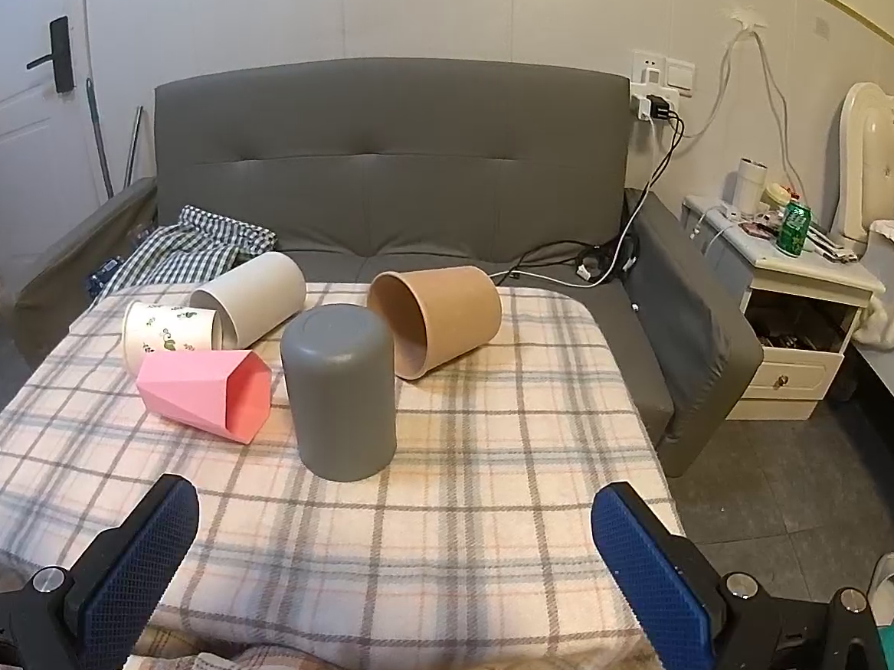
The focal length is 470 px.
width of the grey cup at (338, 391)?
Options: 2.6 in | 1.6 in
2.6 in
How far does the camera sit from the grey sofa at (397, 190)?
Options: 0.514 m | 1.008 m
1.008 m
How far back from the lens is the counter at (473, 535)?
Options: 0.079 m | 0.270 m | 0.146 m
0.270 m
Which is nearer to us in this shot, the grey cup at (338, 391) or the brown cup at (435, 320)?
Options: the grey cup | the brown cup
the grey cup
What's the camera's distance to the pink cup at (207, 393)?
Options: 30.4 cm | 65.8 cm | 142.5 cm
30.4 cm
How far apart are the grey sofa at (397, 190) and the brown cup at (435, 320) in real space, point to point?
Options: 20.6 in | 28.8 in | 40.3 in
28.8 in
